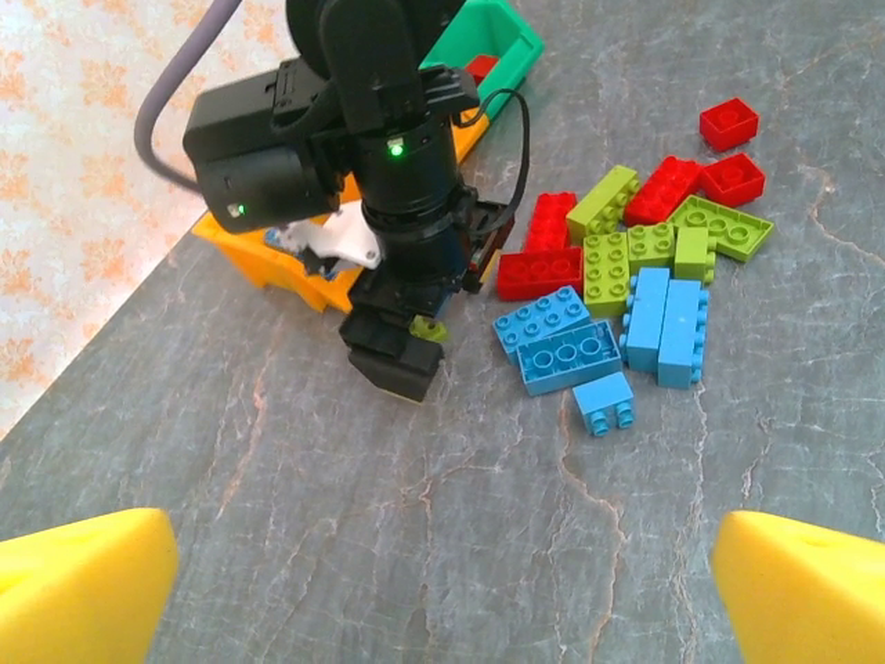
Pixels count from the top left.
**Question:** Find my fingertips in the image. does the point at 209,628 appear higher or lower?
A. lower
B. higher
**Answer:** A. lower

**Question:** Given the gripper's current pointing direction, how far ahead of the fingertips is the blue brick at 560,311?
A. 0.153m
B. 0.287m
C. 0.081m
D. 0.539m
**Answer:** B. 0.287m

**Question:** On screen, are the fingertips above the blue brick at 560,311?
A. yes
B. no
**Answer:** B. no

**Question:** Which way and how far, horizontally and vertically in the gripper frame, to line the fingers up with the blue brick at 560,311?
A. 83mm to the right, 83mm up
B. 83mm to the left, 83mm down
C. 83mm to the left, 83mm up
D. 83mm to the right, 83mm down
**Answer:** D. 83mm to the right, 83mm down

